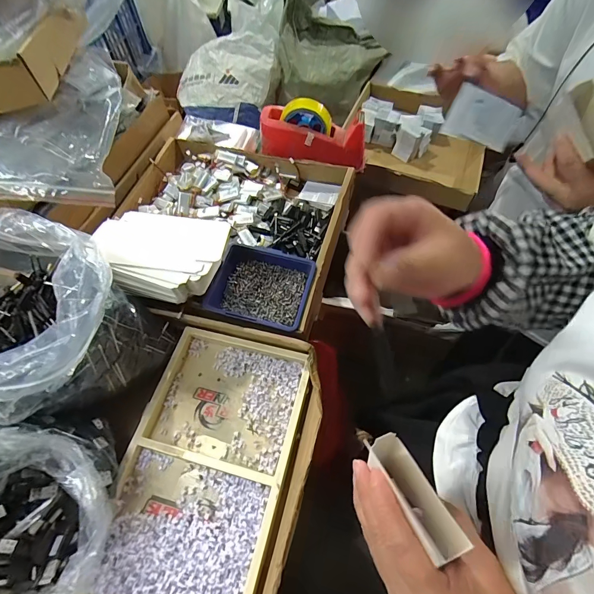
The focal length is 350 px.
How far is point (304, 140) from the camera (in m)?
0.61
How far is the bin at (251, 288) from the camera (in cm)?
52.1
